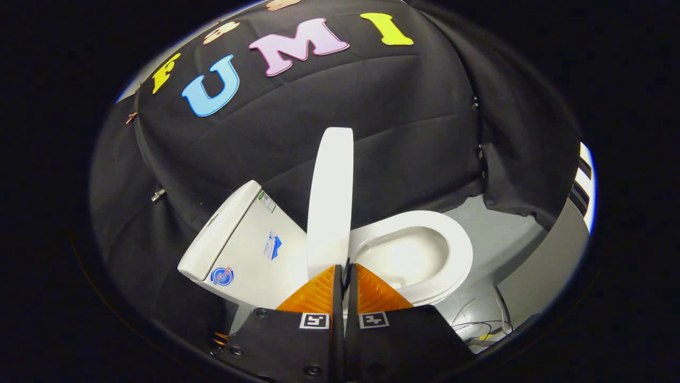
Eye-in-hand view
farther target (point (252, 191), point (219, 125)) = Point (219, 125)
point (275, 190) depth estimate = 79.3 centimeters
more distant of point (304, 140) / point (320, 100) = Point (304, 140)
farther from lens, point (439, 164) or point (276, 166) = Point (439, 164)
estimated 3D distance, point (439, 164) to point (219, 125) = 114.9 centimeters
